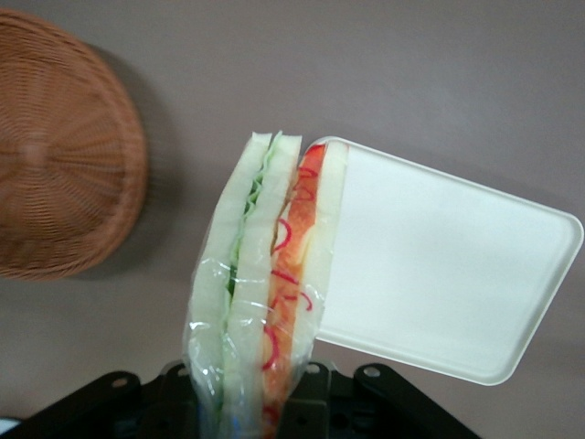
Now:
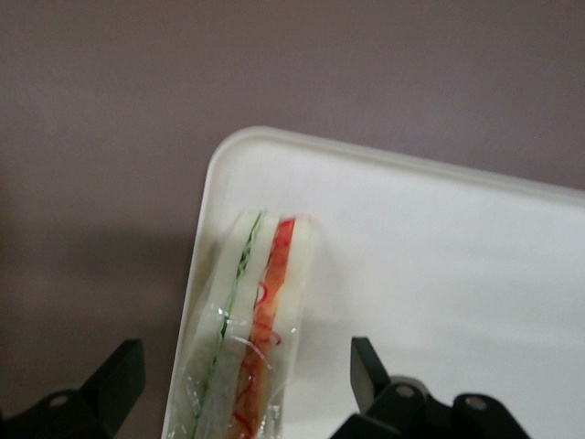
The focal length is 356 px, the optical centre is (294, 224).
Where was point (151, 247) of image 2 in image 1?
hidden
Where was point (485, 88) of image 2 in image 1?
[460, 125]
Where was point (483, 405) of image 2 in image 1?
on the gripper
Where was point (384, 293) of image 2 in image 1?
[388, 230]
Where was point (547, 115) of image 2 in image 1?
[490, 144]
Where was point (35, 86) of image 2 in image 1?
[211, 96]
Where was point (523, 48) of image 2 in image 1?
[484, 106]
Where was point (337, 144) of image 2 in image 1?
[375, 148]
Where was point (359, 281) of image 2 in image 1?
[376, 222]
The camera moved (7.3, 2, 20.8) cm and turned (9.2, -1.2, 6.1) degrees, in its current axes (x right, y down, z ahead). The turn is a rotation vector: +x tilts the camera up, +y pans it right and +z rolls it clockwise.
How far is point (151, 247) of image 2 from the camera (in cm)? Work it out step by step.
Same point in image 1: hidden, so can't triangulate
Estimated depth ≈ 24.8 cm
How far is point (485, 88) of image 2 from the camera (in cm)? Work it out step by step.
Same point in image 1: (460, 125)
Lens distortion: small
Without the rotation = (460, 125) rotated by (-9.2, 1.2, -6.1) degrees = (455, 167)
Shift in y = 167 - 88 = 79 px
Pixels from centre = 167 - 224 = -57 px
Depth = (focal length * move down - pixels from centre * move ahead) / shift = (356 * 2 - (-57) * 20.8) / 79 = (712 - (-1185.6)) / 79 = 1897.6 / 79 = 24.0 cm
